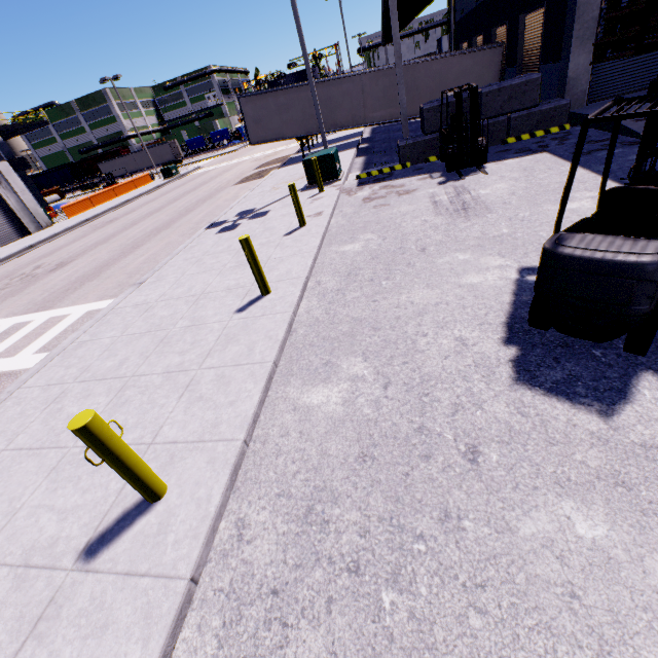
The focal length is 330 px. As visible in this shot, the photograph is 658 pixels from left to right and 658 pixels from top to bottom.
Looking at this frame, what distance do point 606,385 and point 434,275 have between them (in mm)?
3105

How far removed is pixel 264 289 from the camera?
6.45m

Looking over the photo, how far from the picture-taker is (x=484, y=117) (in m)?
12.1

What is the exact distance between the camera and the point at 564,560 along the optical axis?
90.2 inches

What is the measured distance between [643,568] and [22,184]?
36.1 meters

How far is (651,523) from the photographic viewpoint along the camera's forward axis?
2336 mm

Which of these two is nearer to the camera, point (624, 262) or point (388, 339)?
point (624, 262)

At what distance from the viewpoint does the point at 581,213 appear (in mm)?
6352

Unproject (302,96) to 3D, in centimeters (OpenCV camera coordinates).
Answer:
(-159, -1415, 1998)

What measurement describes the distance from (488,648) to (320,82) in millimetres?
24102

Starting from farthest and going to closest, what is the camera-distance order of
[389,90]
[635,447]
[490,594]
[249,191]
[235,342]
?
[389,90], [249,191], [235,342], [635,447], [490,594]

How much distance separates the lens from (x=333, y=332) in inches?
204

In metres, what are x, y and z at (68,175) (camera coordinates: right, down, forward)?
(-55.80, -32.91, 70.44)

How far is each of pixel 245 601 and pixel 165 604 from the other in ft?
2.04

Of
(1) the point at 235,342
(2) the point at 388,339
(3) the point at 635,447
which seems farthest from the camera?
(1) the point at 235,342

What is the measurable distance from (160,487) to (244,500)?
0.86 m

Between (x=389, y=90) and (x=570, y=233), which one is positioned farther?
(x=389, y=90)

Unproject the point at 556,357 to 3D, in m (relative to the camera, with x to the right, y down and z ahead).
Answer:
(2.58, 0.32, 3.72)

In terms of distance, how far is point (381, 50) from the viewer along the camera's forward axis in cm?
6625

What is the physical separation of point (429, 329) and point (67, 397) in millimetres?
5786

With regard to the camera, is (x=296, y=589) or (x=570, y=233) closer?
(x=296, y=589)

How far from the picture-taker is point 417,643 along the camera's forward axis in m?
2.14

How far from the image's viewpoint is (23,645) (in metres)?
2.57
